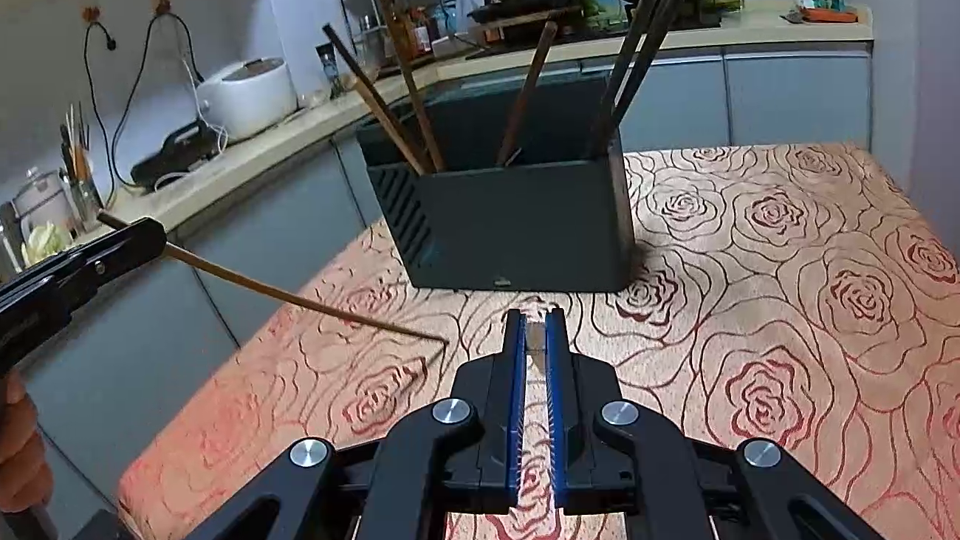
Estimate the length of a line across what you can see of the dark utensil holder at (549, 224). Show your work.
Physical size: about 16.7 cm
Edge pixels: (482, 91), (511, 289)
Size in the image = sqrt((511 - 482)^2 + (289 - 91)^2) = 200 px
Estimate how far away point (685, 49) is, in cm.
100.3
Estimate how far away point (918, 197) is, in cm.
67.9
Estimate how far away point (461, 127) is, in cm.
37.4
